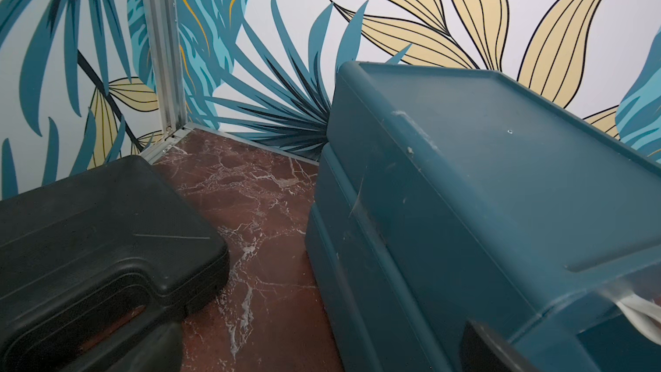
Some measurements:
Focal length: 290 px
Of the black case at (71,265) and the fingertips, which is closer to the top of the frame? The black case at (71,265).
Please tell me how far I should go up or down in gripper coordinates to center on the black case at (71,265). 8.8 cm down.
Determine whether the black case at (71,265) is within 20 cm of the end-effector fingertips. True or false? False.
